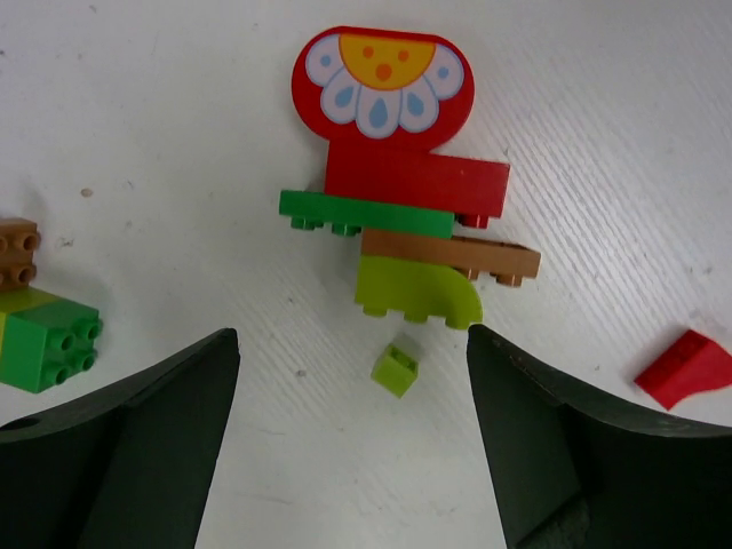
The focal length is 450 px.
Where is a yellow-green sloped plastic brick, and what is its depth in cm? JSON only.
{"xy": [423, 291], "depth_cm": 16.5}
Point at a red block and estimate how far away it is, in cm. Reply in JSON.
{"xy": [466, 188], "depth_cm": 15.7}
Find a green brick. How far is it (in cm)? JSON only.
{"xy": [49, 337], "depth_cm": 19.0}
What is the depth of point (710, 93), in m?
0.170
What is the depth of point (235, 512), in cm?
22.8
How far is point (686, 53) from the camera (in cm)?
16.9
